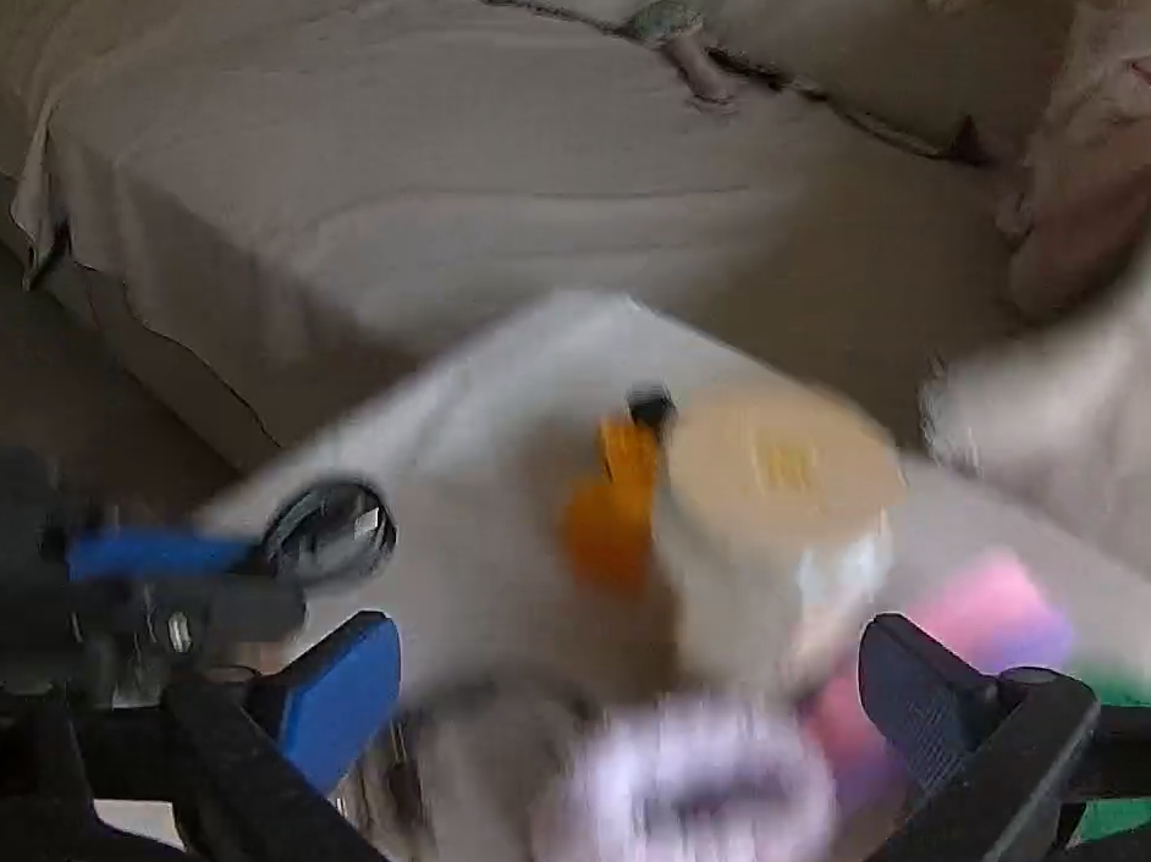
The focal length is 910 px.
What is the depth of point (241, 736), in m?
0.08
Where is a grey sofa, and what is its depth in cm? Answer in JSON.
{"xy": [430, 134], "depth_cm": 79.5}
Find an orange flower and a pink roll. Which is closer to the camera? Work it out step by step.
Orange flower: pixel (607, 513), depth ≈ 34.0 cm
Pink roll: pixel (978, 612), depth ≈ 26.6 cm
Depths: 26.6 < 34.0
Closer to the camera: pink roll
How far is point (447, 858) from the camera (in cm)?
25.7
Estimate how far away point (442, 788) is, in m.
0.28
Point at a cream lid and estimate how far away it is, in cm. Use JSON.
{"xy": [785, 513], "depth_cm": 24.8}
